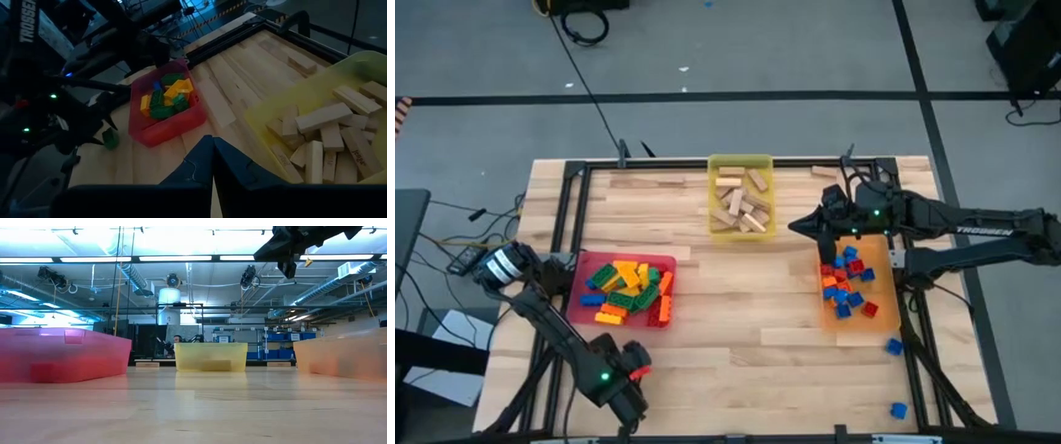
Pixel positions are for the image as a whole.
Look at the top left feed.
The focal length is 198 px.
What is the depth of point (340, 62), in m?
0.359
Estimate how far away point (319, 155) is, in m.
0.288
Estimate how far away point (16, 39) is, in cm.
36.6
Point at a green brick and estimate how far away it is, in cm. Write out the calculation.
Position in the image: (110, 139)
Opposite edges: (108, 128), (113, 149)
Apparent size = √((113 - 108)² + (149 - 128)²) = 22 px
Actual size ≈ 5.9 cm
Distance from the camera = focal length · actual size / apparent size = 198 · 5.9 / 22 = 53.1 cm
